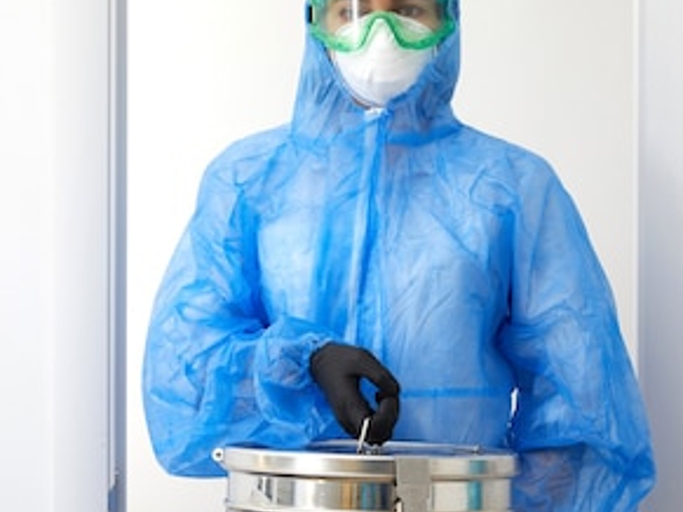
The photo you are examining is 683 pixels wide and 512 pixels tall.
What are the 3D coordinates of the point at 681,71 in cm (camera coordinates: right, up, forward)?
(41, 22, 171)

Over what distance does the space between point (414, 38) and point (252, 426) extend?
45 centimetres

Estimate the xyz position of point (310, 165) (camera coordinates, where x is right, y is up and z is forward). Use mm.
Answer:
(-35, 103, 1611)

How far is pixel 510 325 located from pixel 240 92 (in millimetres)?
514

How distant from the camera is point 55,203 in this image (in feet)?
6.09

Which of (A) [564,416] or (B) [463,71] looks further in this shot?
(B) [463,71]

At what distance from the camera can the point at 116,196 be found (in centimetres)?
186

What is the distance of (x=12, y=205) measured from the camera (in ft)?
6.15

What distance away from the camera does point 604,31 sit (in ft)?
5.74

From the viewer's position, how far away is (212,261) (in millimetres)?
1599

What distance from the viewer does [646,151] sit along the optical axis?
1712mm

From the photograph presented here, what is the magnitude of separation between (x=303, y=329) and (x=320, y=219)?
0.15 m

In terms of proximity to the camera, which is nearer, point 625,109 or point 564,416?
point 564,416

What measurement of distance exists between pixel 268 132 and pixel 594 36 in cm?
43

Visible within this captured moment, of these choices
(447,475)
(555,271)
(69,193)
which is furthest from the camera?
(69,193)

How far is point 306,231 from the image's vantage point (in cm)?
157

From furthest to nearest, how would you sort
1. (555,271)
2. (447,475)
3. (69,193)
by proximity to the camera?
(69,193) → (555,271) → (447,475)

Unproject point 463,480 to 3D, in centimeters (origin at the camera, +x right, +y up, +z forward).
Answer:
(11, -21, 132)

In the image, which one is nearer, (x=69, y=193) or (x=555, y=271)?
(x=555, y=271)

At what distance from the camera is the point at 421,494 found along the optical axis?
129 centimetres

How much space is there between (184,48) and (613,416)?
764 millimetres

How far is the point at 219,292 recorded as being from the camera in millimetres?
1584

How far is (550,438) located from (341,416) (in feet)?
0.83
